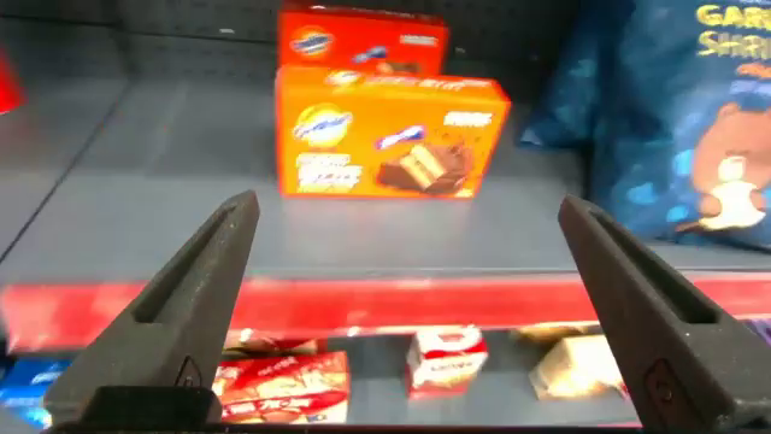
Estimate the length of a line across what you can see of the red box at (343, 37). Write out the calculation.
True size ≈ 16.6 cm
Opposite edges: (279, 32), (445, 45)
Size in the image = √((445 − 279)² + (45 − 32)²) = 167 px
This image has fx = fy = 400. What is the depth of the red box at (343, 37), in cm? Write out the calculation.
Distance from the camera = focal length × true size / size in the image = 400 × 16.6 / 167 = 39.8 cm
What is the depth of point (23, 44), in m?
0.405
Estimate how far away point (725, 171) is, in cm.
31.6
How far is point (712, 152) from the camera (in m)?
0.312
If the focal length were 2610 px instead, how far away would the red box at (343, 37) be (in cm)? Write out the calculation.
Distance from the camera = focal length × true size / size in the image = 2610 × 16.6 / 167 = 259.4 cm
